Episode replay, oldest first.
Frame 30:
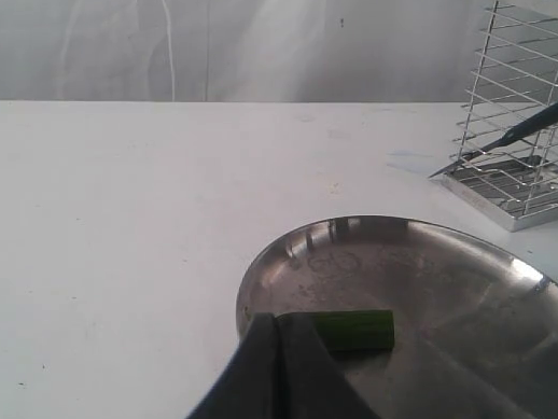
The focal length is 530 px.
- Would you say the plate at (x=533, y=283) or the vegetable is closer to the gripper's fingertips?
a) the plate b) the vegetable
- b
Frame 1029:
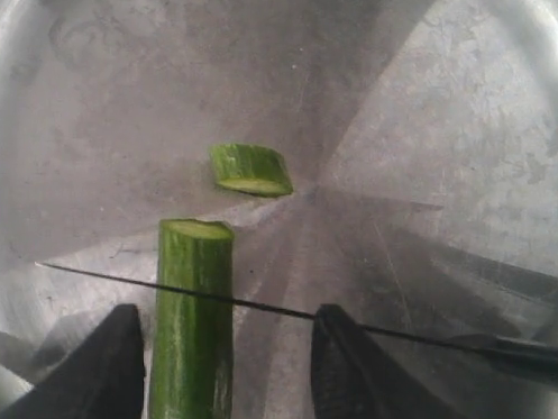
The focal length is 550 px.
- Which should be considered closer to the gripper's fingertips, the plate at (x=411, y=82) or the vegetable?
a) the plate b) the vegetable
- b
